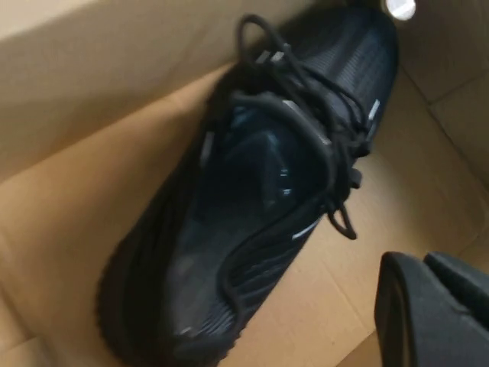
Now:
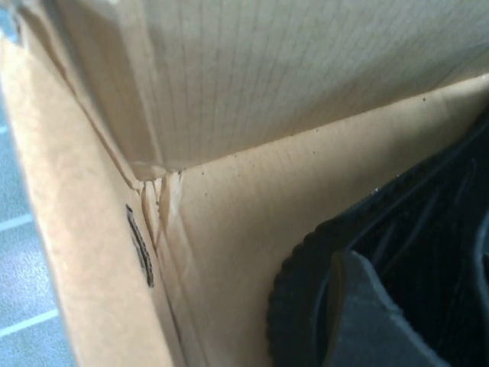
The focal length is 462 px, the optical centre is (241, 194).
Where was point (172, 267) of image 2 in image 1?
out of view
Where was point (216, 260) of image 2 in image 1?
[31, 230]
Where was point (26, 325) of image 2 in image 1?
out of view
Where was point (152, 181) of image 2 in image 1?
out of view
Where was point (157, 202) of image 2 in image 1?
out of view
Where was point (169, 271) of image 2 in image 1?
out of view
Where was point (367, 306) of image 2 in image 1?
on the gripper
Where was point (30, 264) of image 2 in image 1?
out of view
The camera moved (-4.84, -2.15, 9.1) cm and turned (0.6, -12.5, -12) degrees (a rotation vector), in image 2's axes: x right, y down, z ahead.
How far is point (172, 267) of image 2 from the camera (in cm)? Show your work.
In image 1: out of view, so can't triangulate
Depth: about 17.7 cm
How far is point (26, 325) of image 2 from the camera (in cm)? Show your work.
In image 1: out of view, so can't triangulate
Depth: about 18.9 cm
